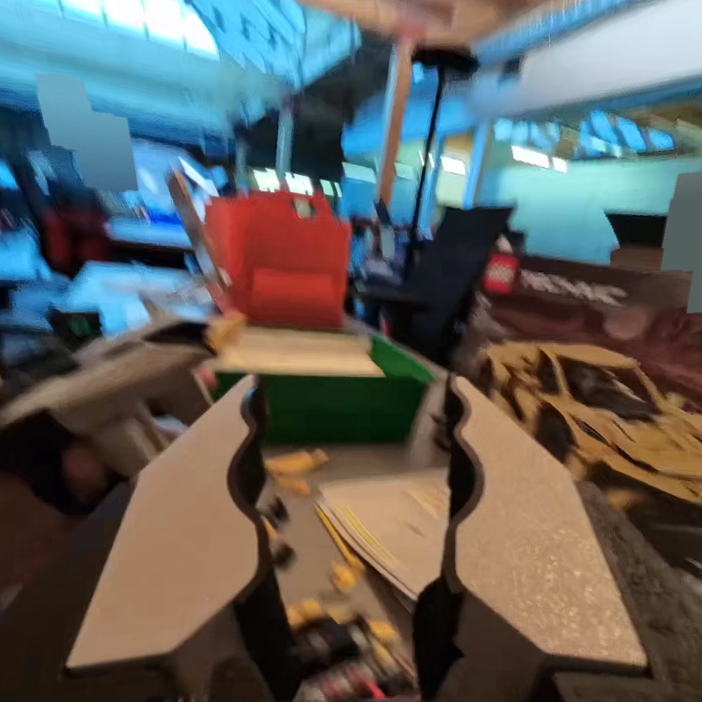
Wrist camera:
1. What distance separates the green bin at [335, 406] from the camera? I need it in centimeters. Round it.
Measured from the camera, the green bin at [335, 406] is 55 centimeters away.
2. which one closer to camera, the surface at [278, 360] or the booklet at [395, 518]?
Of the two, the surface at [278, 360] and the booklet at [395, 518], the one nearest the camera is the booklet at [395, 518].
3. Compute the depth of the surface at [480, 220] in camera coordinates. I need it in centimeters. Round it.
The estimated depth of the surface at [480, 220] from the camera is 146 centimeters.
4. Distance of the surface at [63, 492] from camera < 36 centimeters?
yes
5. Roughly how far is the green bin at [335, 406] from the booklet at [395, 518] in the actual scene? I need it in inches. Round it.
The 3D distance between the green bin at [335, 406] and the booklet at [395, 518] comes to 7 inches.
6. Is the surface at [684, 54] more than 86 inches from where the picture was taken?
yes
